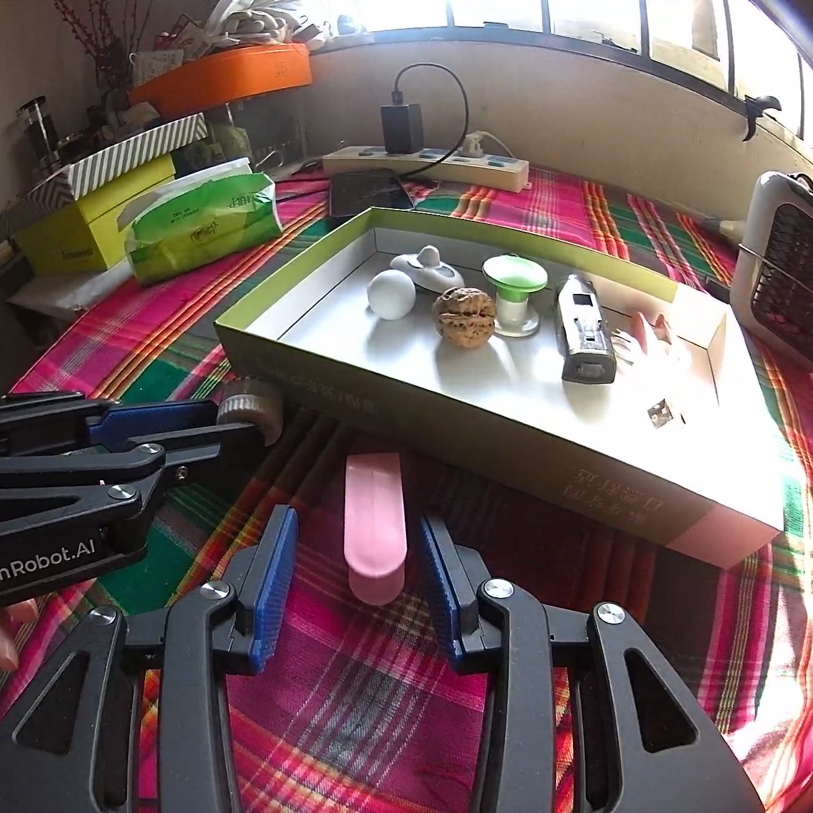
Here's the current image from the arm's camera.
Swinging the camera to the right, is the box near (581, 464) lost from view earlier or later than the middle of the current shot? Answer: later
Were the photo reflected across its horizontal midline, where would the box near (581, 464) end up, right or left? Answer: right
